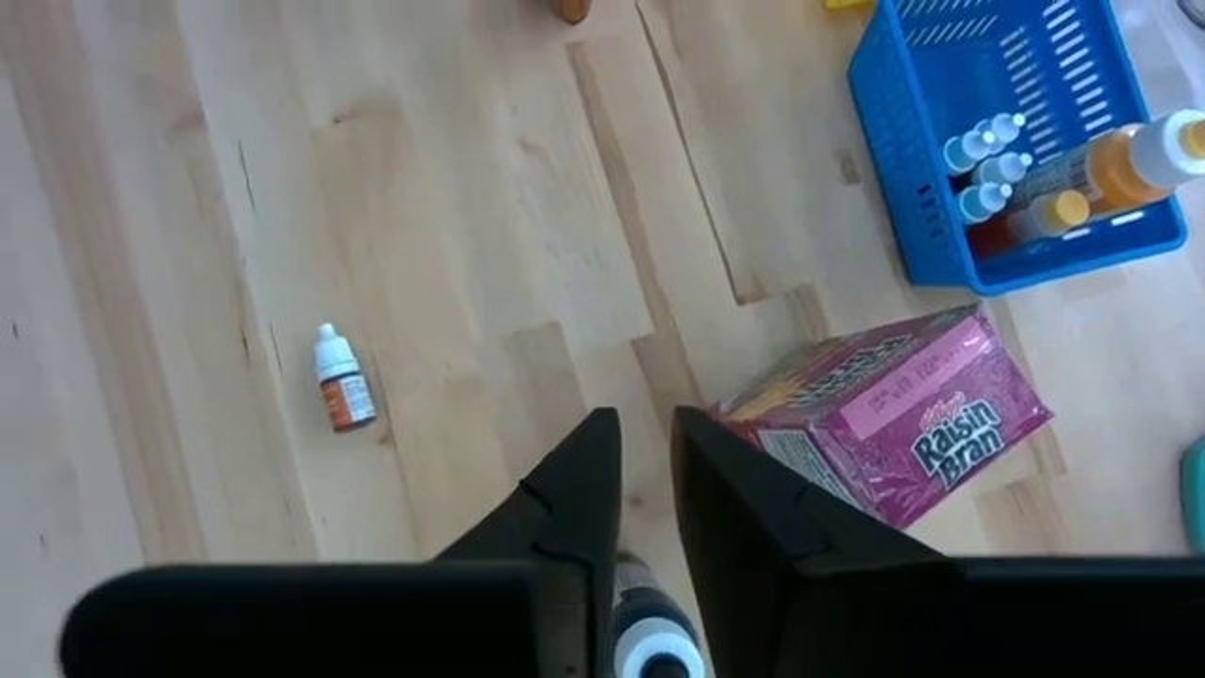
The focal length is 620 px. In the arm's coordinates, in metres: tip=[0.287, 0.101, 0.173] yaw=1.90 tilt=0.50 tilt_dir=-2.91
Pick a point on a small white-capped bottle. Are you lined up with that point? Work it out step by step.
Small white-capped bottle: at (336, 366)
Spot straight below the gripper: (601, 428)
Error right in the image: about -0.116 m
Error up in the image: about 0.027 m
Image right, in the arm's axes = (cos(yaw), sin(yaw)) = (cos(1.90), sin(1.90)) = (-0.323, 0.946)
Image up, in the arm's axes = (-sin(yaw), cos(yaw)) = (-0.946, -0.323)
Move = error right * image right + error up * image up = -0.116 * (-0.323, 0.946) + 0.027 * (-0.946, -0.323) = (0.012, -0.118) m
Target = tip + move = (0.287, 0.101) + (0.012, -0.118) = (0.299, -0.017) m
Distance to move = sqrt(0.012^2 + (-0.118)^2) = 0.119 m
Lined up (within 0.02 m)? 0.119 >= 0.02, so no
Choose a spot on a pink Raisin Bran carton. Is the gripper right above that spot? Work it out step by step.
Pink Raisin Bran carton: at (893, 405)
Spot straight below the gripper: (601, 428)
Error right in the image: about 0.079 m
Error up in the image: about 0.008 m
Image right, in the arm's axes = (cos(yaw), sin(yaw)) = (cos(1.90), sin(1.90)) = (-0.323, 0.946)
Image up, in the arm's axes = (-sin(yaw), cos(yaw)) = (-0.946, -0.323)
Move = error right * image right + error up * image up = 0.079 * (-0.323, 0.946) + 0.008 * (-0.946, -0.323) = (-0.033, 0.072) m
Target = tip + move = (0.287, 0.101) + (-0.033, 0.072) = (0.254, 0.173) m
Distance to move = sqrt((-0.033)^2 + 0.072^2) = 0.079 m
Lined up (within 0.02 m)? 0.079 >= 0.02, so no
